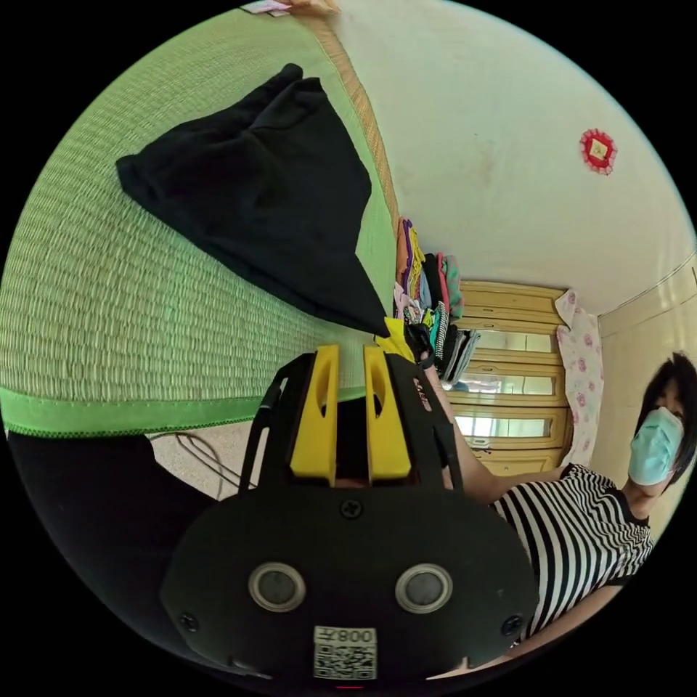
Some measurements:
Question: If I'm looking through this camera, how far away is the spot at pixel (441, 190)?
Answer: Roughly 786 millimeters.

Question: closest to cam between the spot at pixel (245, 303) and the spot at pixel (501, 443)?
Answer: Pretty sure it's the spot at pixel (245, 303).

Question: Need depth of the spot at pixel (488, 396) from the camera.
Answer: It's roughly 1471 millimeters from the lens.

